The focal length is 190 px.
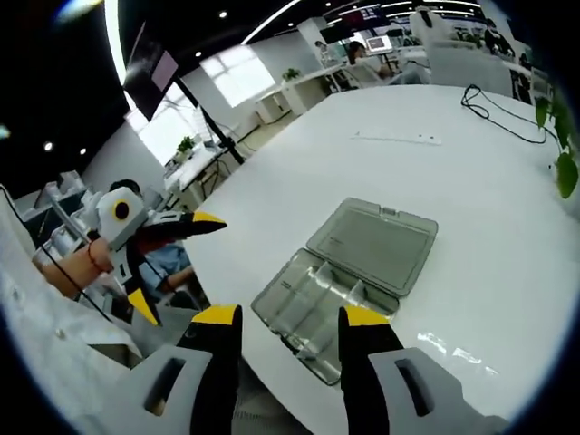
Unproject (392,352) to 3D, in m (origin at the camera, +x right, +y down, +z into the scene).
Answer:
(0.040, 0.051, 0.054)

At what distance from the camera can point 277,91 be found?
360.5cm

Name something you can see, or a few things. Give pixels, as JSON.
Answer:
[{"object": "dark screen", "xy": [152, 66]}]

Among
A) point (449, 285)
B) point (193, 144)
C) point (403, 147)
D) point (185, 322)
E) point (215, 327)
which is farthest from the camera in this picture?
point (193, 144)

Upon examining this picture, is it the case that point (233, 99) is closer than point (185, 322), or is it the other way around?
point (185, 322)

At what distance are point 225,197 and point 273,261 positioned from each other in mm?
419

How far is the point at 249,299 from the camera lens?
0.318m

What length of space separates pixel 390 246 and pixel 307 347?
166 mm

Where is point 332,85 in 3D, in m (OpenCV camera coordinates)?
(0.911, -2.979, 3.359)

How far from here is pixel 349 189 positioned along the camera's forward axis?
0.378 m

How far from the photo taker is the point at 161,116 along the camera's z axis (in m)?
3.413

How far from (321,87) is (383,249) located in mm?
4425

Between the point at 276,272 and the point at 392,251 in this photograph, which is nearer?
the point at 392,251

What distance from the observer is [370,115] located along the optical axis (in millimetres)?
575

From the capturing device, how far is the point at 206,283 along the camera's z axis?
1.331ft

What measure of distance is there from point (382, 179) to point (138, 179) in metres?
5.168

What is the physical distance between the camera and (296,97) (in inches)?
130.29

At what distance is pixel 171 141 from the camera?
12.371 feet
